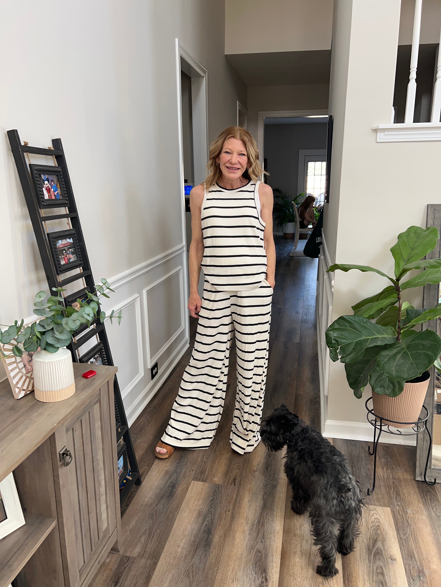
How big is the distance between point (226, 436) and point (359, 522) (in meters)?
0.83

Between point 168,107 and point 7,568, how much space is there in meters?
2.60

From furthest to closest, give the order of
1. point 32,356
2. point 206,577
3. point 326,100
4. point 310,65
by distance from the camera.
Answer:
point 326,100
point 310,65
point 206,577
point 32,356

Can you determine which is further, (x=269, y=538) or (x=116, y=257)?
(x=116, y=257)

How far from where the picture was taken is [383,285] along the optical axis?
2074mm

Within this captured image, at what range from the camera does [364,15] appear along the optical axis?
183 cm

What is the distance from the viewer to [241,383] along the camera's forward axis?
2.07 m

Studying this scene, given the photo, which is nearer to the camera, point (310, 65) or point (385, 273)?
point (385, 273)

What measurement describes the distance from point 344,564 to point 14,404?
126cm

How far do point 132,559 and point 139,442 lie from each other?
2.39 feet

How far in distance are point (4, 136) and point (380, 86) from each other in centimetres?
153

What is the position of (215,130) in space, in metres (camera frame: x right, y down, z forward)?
(-0.05, -1.65, 4.32)

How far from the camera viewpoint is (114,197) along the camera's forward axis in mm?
2096

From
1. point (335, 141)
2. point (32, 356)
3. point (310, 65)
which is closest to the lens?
point (32, 356)

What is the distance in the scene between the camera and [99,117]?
1916mm

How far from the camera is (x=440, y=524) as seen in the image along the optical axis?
1694 mm

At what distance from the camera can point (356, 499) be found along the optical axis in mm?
1458

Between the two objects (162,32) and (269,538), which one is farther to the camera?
(162,32)

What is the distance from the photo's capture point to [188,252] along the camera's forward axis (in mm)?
4316

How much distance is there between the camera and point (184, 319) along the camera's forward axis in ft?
11.1

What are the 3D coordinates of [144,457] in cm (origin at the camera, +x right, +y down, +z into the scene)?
(-37, 81, 211)

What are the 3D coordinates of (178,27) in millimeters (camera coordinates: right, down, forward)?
(-289, -1844, 2963)

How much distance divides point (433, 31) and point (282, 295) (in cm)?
305
